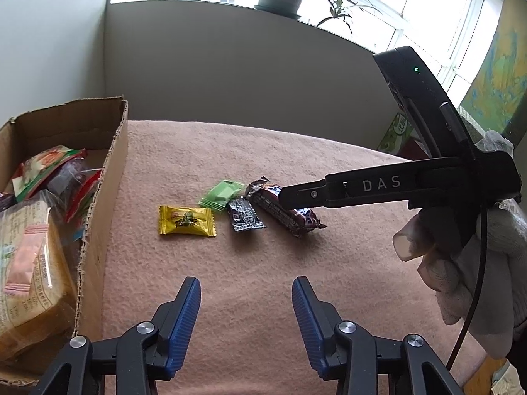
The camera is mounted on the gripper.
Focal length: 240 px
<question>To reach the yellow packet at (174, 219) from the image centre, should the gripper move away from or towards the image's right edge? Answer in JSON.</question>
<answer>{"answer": "away from"}</answer>
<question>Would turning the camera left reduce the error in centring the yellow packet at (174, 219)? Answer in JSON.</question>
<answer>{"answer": "yes"}</answer>
